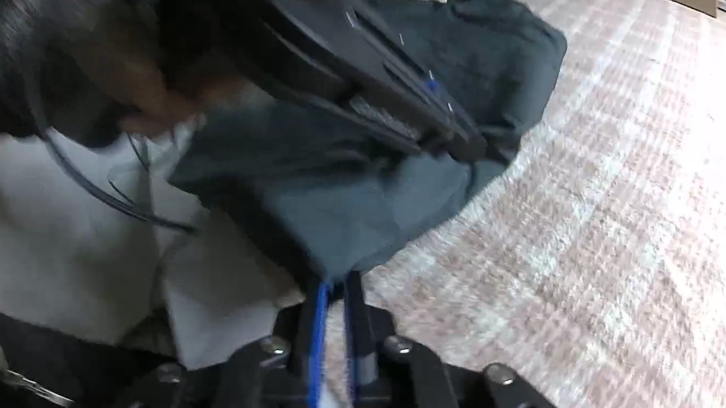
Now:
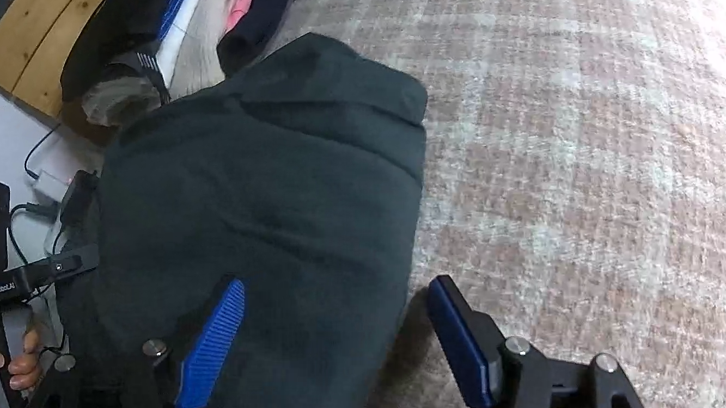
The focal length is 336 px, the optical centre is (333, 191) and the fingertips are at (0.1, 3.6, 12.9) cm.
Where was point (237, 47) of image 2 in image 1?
[457, 0]
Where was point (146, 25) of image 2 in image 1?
out of view
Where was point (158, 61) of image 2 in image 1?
out of view
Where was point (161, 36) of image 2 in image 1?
out of view
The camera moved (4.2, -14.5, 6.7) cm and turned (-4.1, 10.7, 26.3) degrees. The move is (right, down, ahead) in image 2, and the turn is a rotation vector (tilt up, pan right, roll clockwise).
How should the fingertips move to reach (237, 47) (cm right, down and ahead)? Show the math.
Match in image 1: (457, 0)
Lens distortion: too large to triangulate
Depth ≈ 23.1 cm
Right of the camera ≈ -7.3 cm
Down from the camera ≈ -11.0 cm
From the fingertips = (right, down, depth) - fingertips = (-7.3, -11.0, 23.1) - (0.1, 3.6, 12.9) = (-7.4, -14.6, 10.2) cm
Between the fingers? no
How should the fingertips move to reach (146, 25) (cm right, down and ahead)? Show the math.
Match in image 1: out of view, so can't triangulate
Depth ≈ 19.9 cm
Right of the camera ≈ -13.9 cm
Down from the camera ≈ -12.4 cm
From the fingertips = (right, down, depth) - fingertips = (-13.9, -12.4, 19.9) - (0.1, 3.6, 12.9) = (-14.0, -16.0, 7.0) cm
Between the fingers? no
